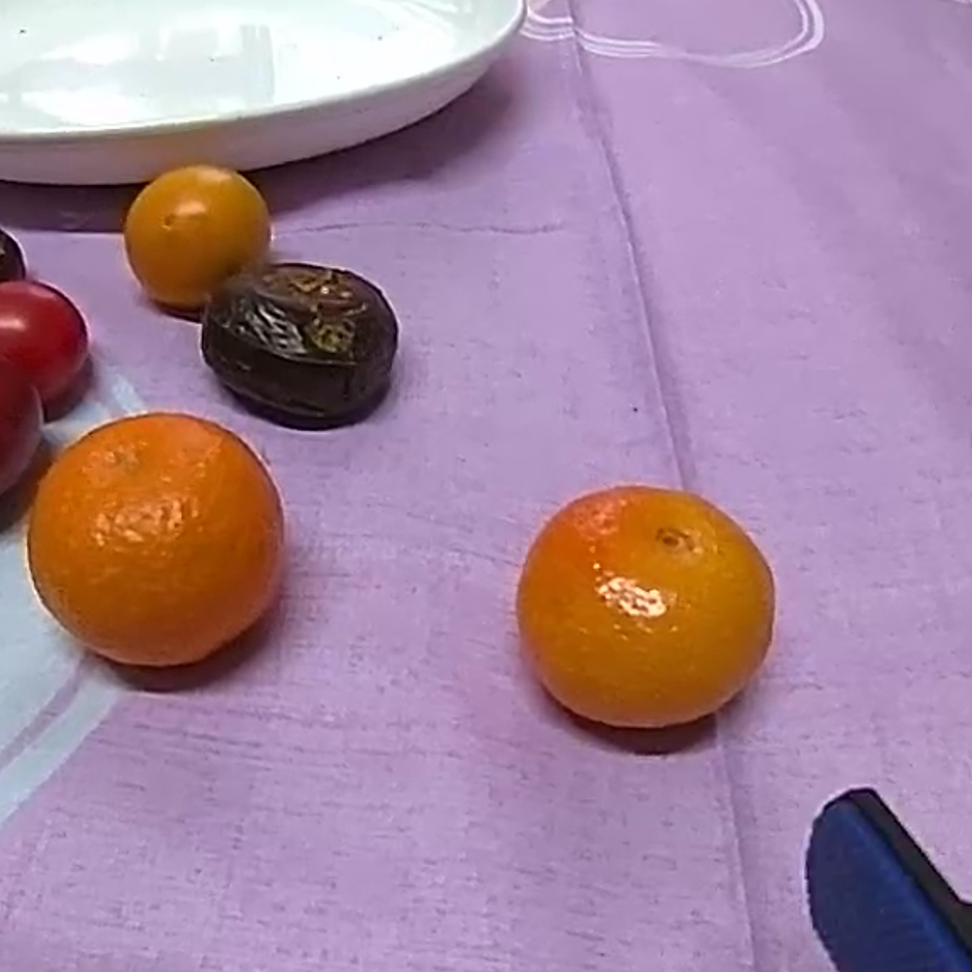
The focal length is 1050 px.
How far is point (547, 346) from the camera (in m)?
0.249
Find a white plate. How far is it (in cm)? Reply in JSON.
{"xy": [114, 53], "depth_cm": 37.9}
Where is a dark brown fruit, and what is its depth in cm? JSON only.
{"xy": [302, 345], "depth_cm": 21.7}
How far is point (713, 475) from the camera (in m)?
0.217
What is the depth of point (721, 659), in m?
0.159
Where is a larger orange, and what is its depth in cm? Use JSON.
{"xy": [151, 536], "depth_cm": 16.6}
